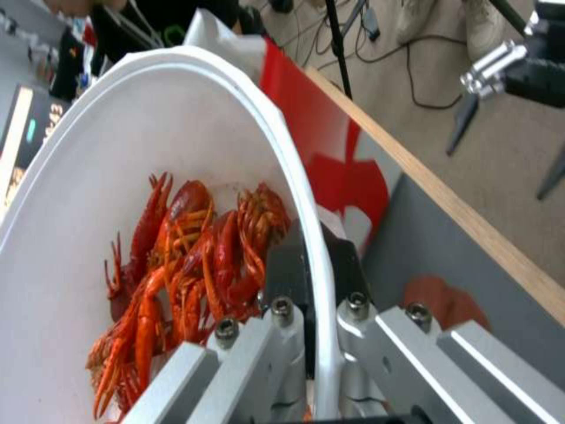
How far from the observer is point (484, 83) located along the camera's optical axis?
0.347 m

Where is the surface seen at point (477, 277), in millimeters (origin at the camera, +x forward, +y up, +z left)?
(362, -61, -249)

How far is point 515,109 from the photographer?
1.018 m

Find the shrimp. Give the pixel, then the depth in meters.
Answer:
(188, 265), 0.186 meters

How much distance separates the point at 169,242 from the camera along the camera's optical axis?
0.199m

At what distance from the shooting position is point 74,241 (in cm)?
22.3

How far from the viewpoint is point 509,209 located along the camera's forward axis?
0.979m

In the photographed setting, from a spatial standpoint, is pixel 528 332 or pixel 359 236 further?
pixel 359 236

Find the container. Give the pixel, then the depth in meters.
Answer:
(118, 148), 0.213 meters

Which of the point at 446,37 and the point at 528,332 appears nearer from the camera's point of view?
the point at 528,332

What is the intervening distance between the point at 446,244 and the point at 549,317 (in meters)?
0.117

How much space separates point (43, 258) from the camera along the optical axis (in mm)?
213

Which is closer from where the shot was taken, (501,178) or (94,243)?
(94,243)

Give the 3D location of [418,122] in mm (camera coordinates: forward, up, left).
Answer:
(1266, 301, -607)

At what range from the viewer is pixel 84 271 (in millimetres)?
228

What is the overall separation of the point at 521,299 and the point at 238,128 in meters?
0.359

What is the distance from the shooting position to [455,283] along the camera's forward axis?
1.234 feet

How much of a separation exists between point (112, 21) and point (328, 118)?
1110 mm

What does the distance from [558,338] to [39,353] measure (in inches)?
19.04
